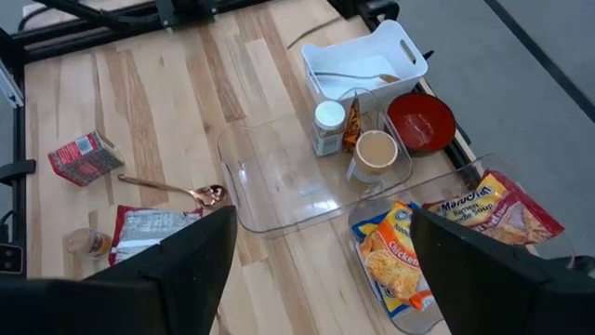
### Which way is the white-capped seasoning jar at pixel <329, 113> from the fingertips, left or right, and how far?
right by 3.6cm

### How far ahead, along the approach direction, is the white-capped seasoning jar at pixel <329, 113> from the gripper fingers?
35.7cm

